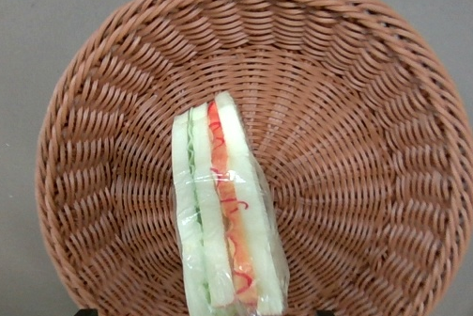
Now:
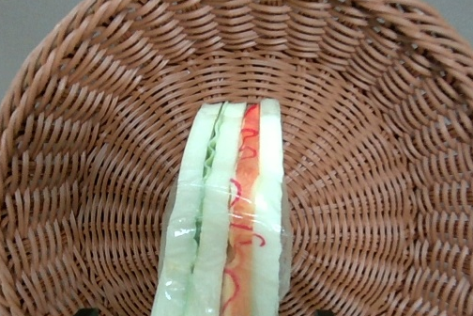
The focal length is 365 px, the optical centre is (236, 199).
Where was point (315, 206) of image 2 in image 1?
[296, 159]
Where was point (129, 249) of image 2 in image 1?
[168, 246]
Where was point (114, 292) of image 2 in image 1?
[171, 281]
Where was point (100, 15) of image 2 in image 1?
[73, 87]
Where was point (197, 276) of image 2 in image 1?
[205, 246]
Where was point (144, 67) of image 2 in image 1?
[122, 106]
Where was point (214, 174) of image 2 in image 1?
[197, 169]
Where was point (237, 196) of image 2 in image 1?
[218, 179]
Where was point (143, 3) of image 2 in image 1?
[98, 64]
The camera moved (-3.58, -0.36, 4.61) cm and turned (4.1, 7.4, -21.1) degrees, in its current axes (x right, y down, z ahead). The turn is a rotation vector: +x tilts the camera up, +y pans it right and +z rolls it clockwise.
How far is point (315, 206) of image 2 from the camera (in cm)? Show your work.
In image 1: (296, 159)
Lens distortion: small
Without the rotation = (296, 159) rotated by (-4.1, -7.4, 21.1) degrees = (255, 200)
Shift in x = 255 - 315 = -60 px
Pixels from centre = 255 - 236 = 19 px
Depth = (focal length × move right - pixels from centre × move ahead) / shift = (365 × (-3.58) - 19 × 4.61) / (-60) = (-1306.7 - 87.59) / (-60) = -1394.29 / (-60) = 23.2 cm
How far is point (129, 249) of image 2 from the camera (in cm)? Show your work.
In image 1: (168, 246)
Lens distortion: small
Without the rotation = (168, 246) rotated by (-4.1, -7.4, 21.1) degrees = (100, 237)
Shift in x = 100 - 129 = -29 px
Pixels from centre = 100 - 236 = -136 px
Depth = (focal length × move right - pixels from centre × move ahead) / shift = (365 × (-3.58) - (-136) × 4.61) / (-29) = (-1306.7 - (-626.96)) / (-29) = -679.74 / (-29) = 23.4 cm
